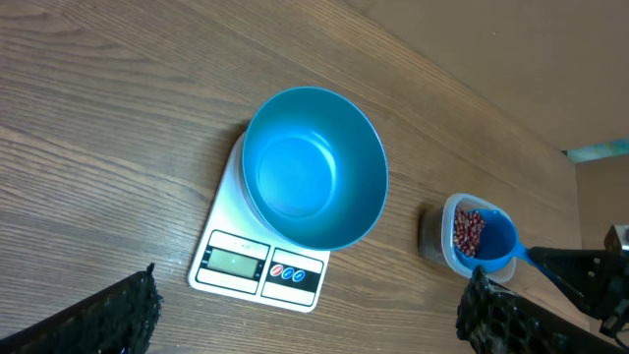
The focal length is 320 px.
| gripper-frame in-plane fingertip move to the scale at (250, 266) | left 7 cm / down 17 cm |
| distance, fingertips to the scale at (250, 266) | 27 cm |
